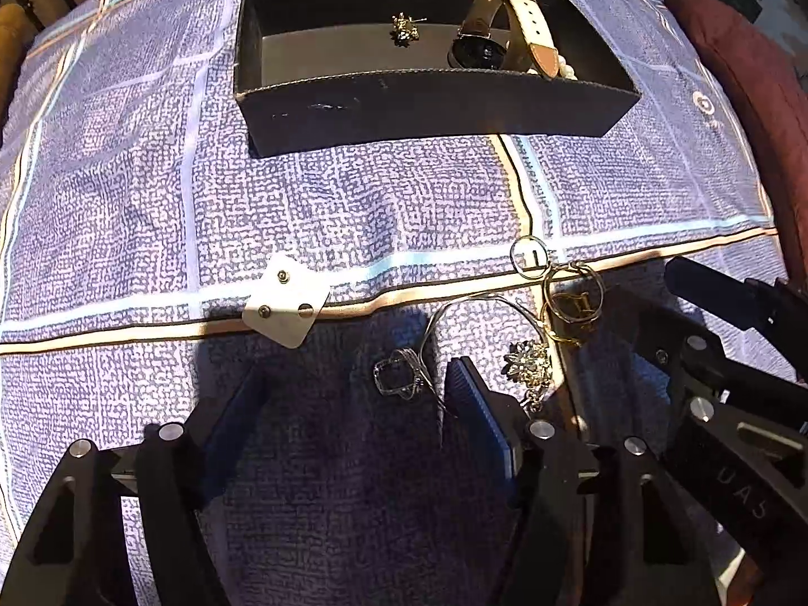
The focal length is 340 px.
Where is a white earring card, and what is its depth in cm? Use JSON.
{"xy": [286, 304], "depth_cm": 12.5}
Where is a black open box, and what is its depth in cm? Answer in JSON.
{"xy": [433, 102], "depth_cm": 12.6}
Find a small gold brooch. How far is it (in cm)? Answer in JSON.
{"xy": [406, 27], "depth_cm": 16.1}
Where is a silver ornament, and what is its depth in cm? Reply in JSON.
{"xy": [396, 377], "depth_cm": 11.9}
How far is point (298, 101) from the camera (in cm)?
11.4
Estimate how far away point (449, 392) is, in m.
0.110
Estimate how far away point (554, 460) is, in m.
0.061
